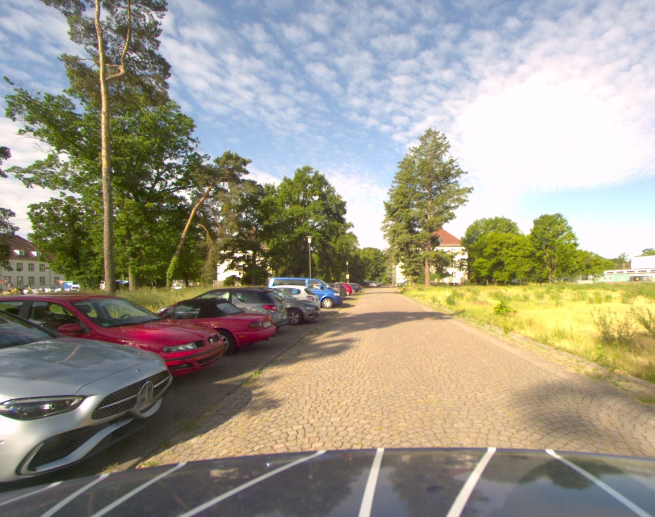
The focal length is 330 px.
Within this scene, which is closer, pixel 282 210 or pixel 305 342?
pixel 305 342

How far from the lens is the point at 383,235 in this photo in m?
66.5

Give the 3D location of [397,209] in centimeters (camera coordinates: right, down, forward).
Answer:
(1344, -914, 6106)

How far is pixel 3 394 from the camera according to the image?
3.07m

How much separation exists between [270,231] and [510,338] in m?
54.7

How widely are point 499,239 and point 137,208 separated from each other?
5736 centimetres

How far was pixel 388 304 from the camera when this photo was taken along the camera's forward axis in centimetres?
2310

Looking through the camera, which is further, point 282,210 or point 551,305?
point 282,210

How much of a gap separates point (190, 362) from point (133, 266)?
4399cm

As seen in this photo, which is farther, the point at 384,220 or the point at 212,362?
the point at 384,220

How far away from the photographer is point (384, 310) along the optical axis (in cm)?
1788

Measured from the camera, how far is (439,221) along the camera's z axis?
5397cm

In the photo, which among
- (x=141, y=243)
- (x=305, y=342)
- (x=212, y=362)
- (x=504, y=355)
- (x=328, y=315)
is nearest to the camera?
(x=212, y=362)

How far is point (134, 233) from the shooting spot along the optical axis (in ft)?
143

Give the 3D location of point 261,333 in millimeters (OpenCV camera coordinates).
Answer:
(-1403, 1718, 7683)

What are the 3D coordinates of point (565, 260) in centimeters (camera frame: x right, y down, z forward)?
(3392, 11, 4205)

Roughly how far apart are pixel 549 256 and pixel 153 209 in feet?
182

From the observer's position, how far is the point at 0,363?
3.84 meters

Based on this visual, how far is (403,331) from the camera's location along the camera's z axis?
415 inches

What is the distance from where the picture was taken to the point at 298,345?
936cm

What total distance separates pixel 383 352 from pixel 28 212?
76.1m

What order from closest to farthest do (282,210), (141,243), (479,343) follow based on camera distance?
(479,343) → (141,243) → (282,210)

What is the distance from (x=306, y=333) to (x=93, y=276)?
69.7 meters
